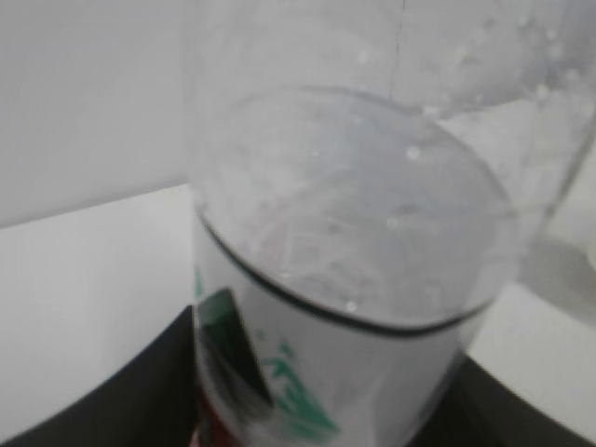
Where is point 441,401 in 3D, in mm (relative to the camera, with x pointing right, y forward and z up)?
(24, 78, -32)

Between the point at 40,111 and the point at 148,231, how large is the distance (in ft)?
0.376

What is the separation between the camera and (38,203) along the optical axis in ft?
1.177

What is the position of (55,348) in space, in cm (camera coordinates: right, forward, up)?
(-13.2, 24.7, -7.4)

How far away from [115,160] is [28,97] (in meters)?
0.080

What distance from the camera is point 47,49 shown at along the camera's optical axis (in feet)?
1.036

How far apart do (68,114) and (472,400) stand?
0.352 metres

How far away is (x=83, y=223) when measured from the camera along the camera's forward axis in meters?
0.343

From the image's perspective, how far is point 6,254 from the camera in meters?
0.303

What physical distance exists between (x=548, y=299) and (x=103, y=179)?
0.358 meters

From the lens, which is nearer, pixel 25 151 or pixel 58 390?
pixel 58 390

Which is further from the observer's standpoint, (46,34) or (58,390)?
(46,34)

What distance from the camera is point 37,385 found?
0.749ft

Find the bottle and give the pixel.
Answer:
(354,278)

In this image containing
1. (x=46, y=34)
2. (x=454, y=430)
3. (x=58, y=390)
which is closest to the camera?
(x=454, y=430)

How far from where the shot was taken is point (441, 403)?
0.078 metres

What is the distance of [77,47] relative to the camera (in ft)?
1.074

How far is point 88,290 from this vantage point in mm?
285
